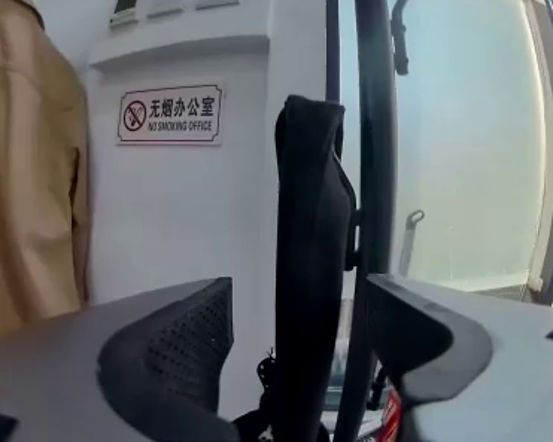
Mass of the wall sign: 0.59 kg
Q1. What's the camera's distance to point (193,238)? Measure in centimeters.
A1. 44.1 centimetres or so.

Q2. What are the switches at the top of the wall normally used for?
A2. Turning lights on and off

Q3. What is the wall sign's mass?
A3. The wall sign's mass is 0.59 kg.

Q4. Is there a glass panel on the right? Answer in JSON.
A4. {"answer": "yes"}

Q5. Which one is closer to the lens, point (428,119) or the no-smoking sign near (169,112), in this image?
A5. Pretty sure it's the no-smoking sign near (169,112).

Q6. Find the distance between point (443,143) and the camera. Measure in centimeters.
A6. Maybe 59.5 centimetres.

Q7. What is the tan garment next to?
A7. The tan garment is next to the white wall with a sign on it.

